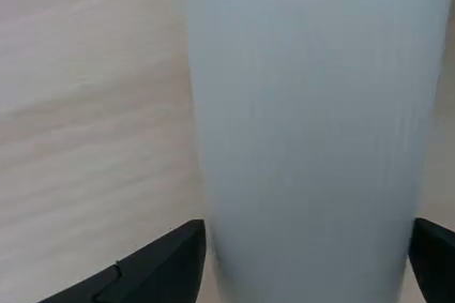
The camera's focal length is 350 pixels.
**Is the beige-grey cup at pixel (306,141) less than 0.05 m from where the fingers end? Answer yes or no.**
Yes.

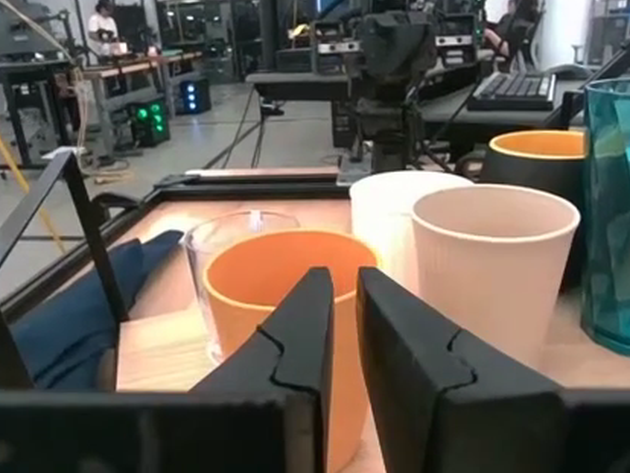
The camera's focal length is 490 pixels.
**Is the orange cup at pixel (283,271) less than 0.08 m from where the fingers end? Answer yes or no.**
No.

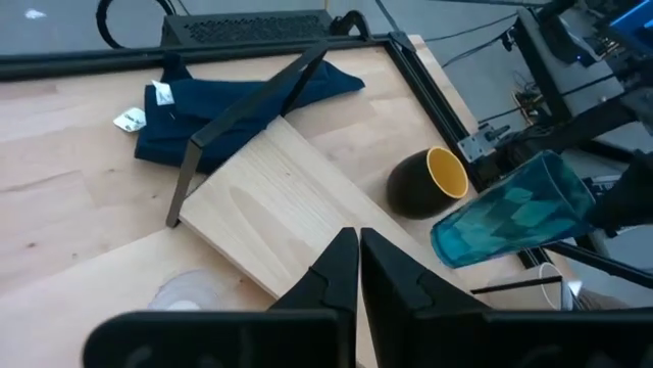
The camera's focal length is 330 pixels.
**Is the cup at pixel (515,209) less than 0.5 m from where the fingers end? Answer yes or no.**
Yes.

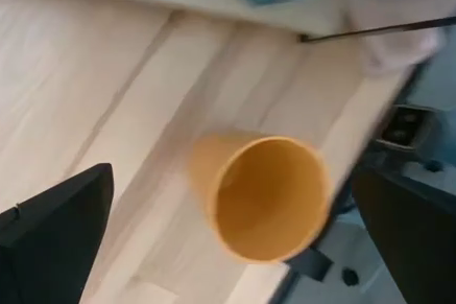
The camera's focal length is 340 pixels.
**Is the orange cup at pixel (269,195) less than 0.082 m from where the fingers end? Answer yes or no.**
No.

